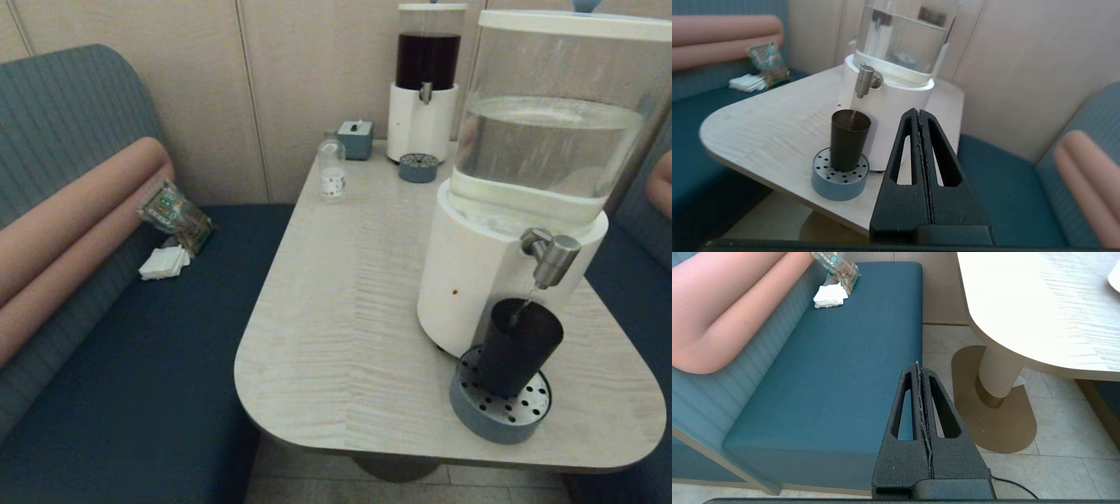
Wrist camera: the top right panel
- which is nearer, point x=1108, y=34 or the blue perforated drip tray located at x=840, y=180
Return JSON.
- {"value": "blue perforated drip tray located at x=840, y=180"}
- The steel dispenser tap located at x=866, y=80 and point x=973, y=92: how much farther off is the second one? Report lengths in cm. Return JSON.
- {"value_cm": 98.8}
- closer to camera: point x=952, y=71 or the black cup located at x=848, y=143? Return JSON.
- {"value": "black cup located at x=848, y=143"}
